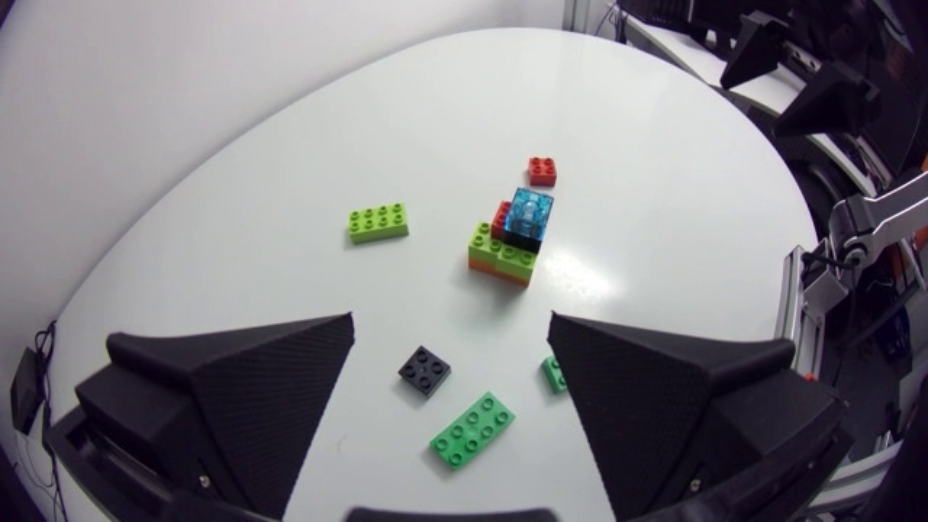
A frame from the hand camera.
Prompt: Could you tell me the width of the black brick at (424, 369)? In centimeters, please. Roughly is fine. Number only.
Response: 3

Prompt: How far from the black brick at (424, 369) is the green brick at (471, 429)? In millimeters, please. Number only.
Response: 63

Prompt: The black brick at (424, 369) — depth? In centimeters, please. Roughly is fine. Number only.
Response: 25

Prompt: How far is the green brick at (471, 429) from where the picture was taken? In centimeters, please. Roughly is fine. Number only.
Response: 22

